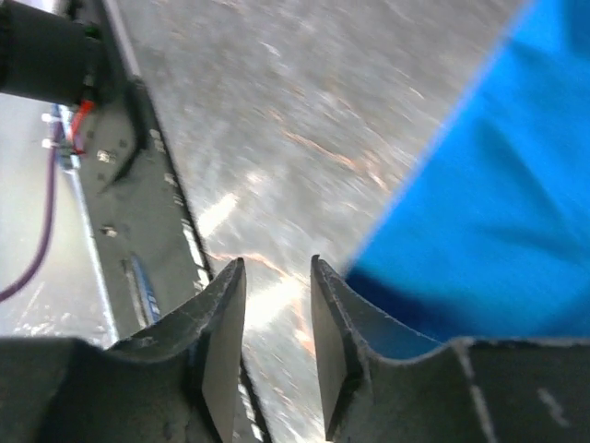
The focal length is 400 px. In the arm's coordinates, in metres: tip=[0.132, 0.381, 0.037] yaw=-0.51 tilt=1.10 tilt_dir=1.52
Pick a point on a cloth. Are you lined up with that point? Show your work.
Cloth: at (557, 166)
Going straight down, the gripper lands at: (323, 263)
Error right in the image ≈ 0.086 m
Error up in the image ≈ 0.030 m
Image right, in the arm's axes = (cos(yaw), sin(yaw)) = (cos(-0.51), sin(-0.51)) = (0.873, -0.488)
Image up, in the arm's axes = (-sin(yaw), cos(yaw)) = (0.488, 0.873)
Move = error right × image right + error up × image up = 0.086 × (0.873, -0.488) + 0.030 × (0.488, 0.873) = (0.090, -0.016) m
Target = tip + move = (0.132, 0.381) + (0.090, -0.016) = (0.222, 0.365) m
Distance to move = √(0.090² + (-0.016)²) = 0.091 m
Lined up (within 0.02 m)? 0.091 ≥ 0.02, so no
